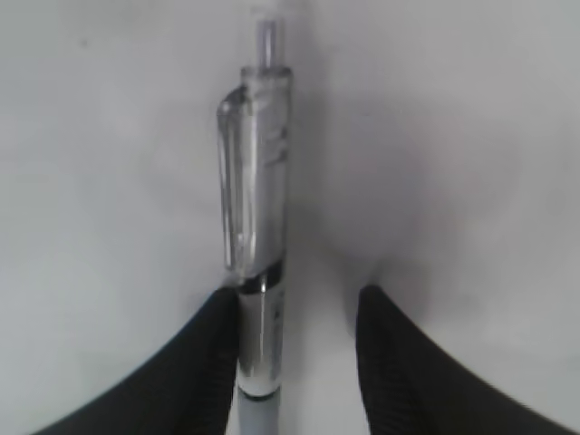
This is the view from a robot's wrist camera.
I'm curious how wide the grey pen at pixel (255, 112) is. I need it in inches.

0.6 in

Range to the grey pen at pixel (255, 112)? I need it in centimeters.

9.2 cm

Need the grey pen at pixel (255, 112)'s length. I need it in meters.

0.092 m

